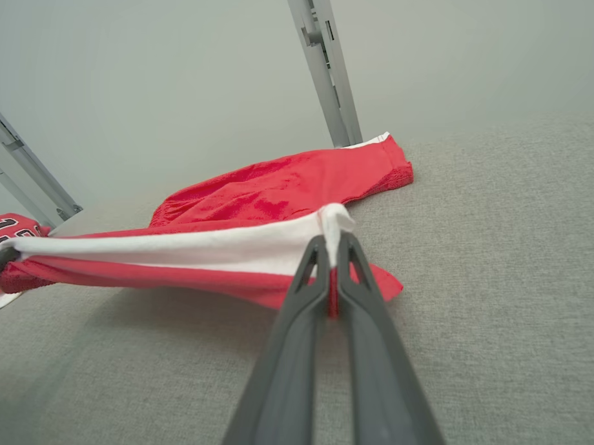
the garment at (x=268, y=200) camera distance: 32.5 cm
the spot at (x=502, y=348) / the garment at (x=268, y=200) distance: 23.2 cm
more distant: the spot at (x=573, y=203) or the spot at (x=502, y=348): the spot at (x=573, y=203)
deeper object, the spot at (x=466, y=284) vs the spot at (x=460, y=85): the spot at (x=460, y=85)
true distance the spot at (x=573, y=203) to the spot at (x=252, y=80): 66.8 cm
